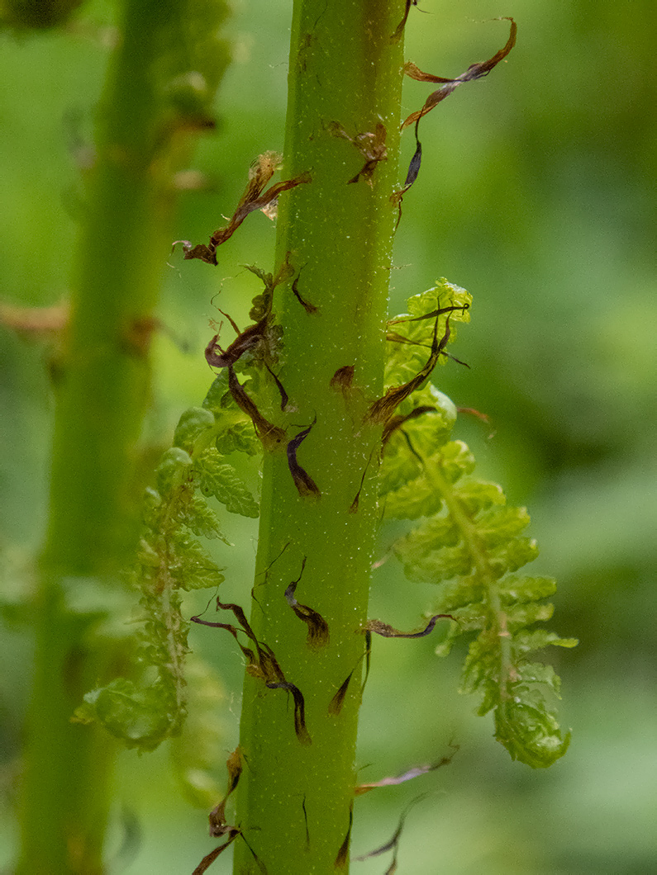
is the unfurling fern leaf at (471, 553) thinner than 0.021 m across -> Yes.
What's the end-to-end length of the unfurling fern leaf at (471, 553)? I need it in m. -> 0.032 m.
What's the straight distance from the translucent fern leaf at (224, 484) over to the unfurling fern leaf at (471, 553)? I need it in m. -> 0.019 m.
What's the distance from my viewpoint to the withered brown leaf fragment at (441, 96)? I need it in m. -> 0.079 m.
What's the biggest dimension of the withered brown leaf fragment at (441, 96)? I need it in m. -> 0.013 m.
